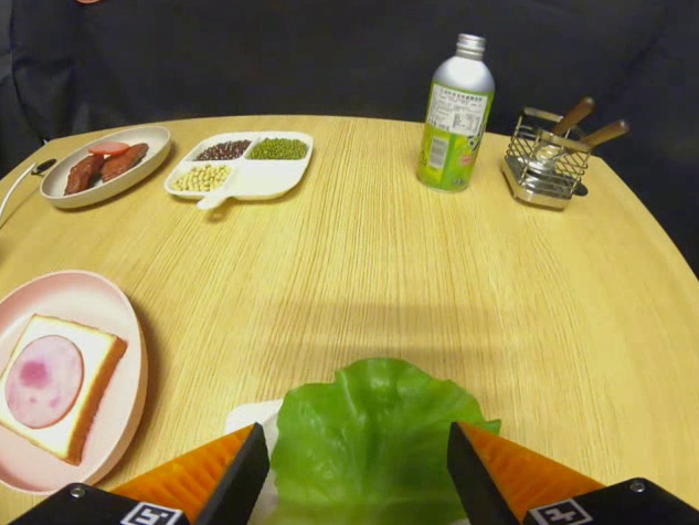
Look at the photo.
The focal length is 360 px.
Operator: From this vantage point, how far off is the surface at (x=423, y=307)?
Robot: 26.4 centimetres.
Operator: Tell me the distance between the surface at (x=133, y=283) and the surface at (x=401, y=43).
Robot: 55.8 centimetres.
Operator: Depth comparison between the surface at (x=133, y=283) and the surface at (x=496, y=104): which is farther?
Robot: The surface at (x=496, y=104).
